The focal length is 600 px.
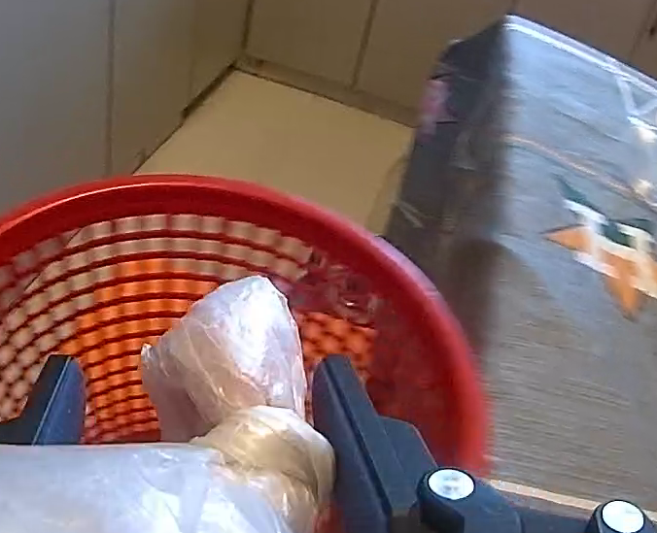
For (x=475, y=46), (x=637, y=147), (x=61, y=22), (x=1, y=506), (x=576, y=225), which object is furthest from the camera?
(x=61, y=22)

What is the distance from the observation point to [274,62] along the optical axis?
174.3 cm

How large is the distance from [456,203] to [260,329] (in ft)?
1.02

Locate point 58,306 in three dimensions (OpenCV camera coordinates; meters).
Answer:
(-0.121, 0.020, 0.251)

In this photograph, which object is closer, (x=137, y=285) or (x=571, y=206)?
(x=137, y=285)

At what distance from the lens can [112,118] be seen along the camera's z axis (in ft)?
3.59

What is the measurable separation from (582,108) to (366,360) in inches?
12.33

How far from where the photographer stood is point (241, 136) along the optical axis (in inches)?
60.71

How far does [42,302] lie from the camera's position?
24.4cm

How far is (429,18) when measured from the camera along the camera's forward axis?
1531 mm

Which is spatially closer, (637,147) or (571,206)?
(571,206)

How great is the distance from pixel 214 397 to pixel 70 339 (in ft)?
0.61

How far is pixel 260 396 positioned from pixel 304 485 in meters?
0.02

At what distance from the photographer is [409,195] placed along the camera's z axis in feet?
2.46

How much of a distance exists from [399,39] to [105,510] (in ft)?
5.50

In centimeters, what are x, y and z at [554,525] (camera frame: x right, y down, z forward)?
(3.7, 4.0, 8.2)

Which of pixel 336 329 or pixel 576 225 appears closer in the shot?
pixel 336 329

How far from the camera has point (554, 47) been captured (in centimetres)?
53.2

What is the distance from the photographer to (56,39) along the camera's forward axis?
797 mm

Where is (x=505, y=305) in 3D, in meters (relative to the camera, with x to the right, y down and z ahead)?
(0.079, 0.018, 0.256)

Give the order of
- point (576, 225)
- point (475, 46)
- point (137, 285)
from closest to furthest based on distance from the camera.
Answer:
1. point (137, 285)
2. point (576, 225)
3. point (475, 46)

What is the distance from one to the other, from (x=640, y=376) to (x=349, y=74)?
1.58 m

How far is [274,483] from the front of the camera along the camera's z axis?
8.9 centimetres
